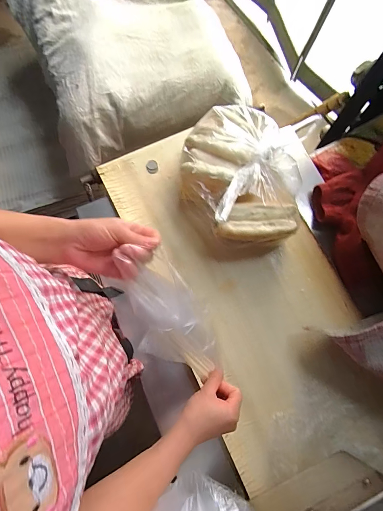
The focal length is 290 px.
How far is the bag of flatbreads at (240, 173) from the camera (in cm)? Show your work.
Edge pixels: (240, 105), (240, 241)
True size: about 28.7 cm
Size in pixels = 241 - 105 = 136 px
Depth = focal length * true size / size in pixels = 290 * 28.7 / 136 = 61.2 cm
